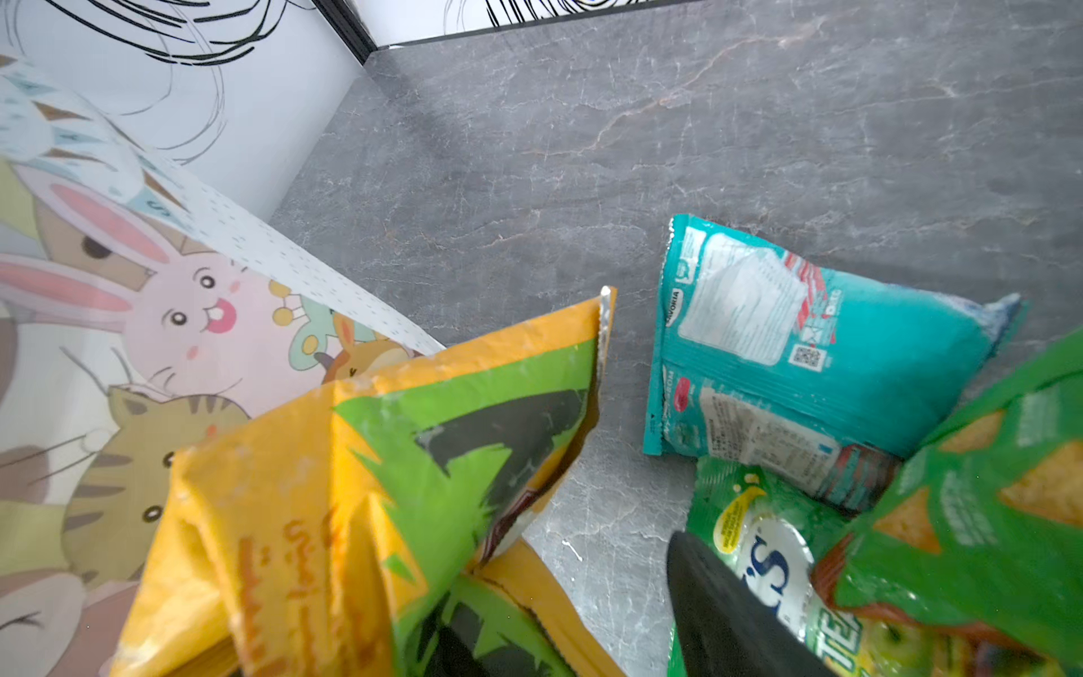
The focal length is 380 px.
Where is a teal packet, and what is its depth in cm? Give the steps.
Position in the image: (810, 365)
Edge pixels: (793, 483), (844, 272)
Apparent size = √((844 − 793)² + (483 − 272)²) = 217 px
True size ≈ 10.2 cm
Depth = focal length × true size ÷ apparent size = 380 × 10.2 ÷ 217 = 17.9 cm
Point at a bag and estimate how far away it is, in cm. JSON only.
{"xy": [960, 558], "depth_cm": 10.2}
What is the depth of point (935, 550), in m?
0.107
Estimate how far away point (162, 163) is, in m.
0.138
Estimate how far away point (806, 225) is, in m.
0.246
